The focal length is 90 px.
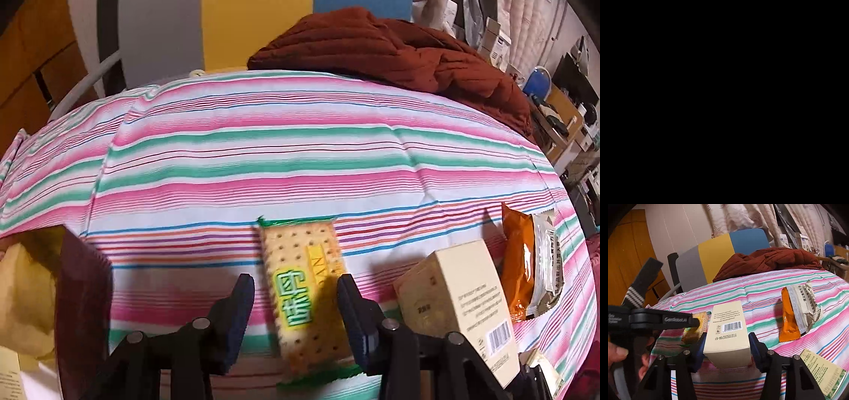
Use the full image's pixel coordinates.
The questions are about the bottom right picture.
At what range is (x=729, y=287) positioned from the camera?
344mm

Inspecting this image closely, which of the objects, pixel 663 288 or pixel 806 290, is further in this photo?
pixel 663 288

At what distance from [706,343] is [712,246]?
1.005m

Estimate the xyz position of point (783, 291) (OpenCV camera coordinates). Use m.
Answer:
(0.102, -0.034, 0.148)

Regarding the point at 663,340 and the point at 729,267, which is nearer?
the point at 663,340

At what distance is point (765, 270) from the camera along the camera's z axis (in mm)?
372

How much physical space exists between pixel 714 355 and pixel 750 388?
0.064 meters

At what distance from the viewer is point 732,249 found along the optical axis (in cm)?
77.7

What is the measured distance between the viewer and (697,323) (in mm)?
176

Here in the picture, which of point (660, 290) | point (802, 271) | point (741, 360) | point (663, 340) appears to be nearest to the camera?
point (741, 360)

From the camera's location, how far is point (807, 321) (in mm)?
97

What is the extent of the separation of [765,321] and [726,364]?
0.107m

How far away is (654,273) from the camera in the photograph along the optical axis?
8.4 cm

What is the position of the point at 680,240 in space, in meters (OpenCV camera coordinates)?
(-0.680, -0.993, 0.920)

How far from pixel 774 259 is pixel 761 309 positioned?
1.003 feet

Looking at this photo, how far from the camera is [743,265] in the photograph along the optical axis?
36.4 centimetres

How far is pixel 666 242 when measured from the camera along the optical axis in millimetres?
913
